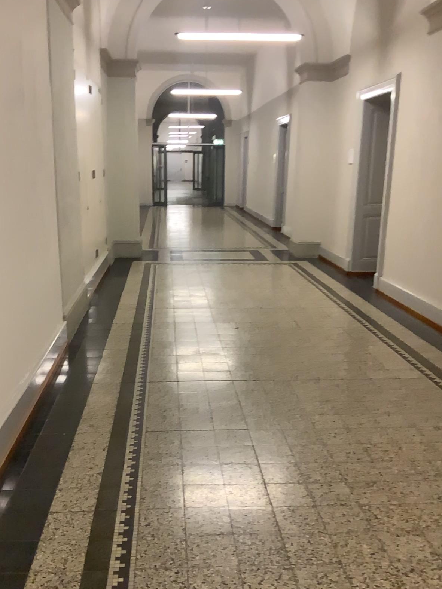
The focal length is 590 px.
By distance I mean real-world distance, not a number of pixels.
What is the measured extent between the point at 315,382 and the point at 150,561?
220 centimetres

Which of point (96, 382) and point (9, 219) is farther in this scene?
point (96, 382)

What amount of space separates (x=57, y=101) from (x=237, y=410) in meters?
2.89

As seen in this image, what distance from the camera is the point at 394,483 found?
2913 mm

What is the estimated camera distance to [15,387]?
3347mm

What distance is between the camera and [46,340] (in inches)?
169

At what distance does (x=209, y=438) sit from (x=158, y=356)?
143 centimetres

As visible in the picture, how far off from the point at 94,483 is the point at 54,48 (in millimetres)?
3373

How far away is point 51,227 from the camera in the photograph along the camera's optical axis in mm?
4501

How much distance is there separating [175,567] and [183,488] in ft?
1.88

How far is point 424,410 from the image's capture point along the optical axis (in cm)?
378

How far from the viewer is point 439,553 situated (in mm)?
2407

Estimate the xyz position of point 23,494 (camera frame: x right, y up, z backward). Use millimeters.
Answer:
(-915, -929, -2717)

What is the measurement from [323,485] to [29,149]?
2.64m

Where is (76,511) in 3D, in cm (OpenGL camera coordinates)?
(-64, -96, -260)

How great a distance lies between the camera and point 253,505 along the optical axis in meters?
2.69

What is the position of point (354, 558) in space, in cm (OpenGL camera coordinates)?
(53, -104, -235)

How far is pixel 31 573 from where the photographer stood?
2192 mm

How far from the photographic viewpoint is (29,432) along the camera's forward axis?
3364mm
